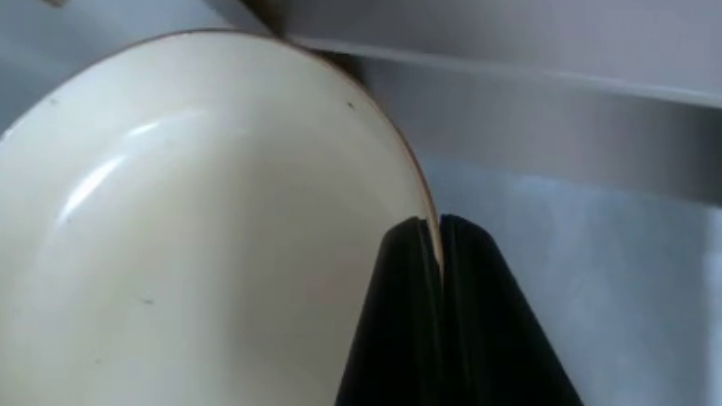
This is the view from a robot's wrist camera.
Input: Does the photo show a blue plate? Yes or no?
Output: no
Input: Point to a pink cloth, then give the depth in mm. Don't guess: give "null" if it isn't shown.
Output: null
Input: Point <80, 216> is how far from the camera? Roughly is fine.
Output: 191 mm
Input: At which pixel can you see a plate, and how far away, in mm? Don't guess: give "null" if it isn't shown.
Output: <154, 346>, 181 mm
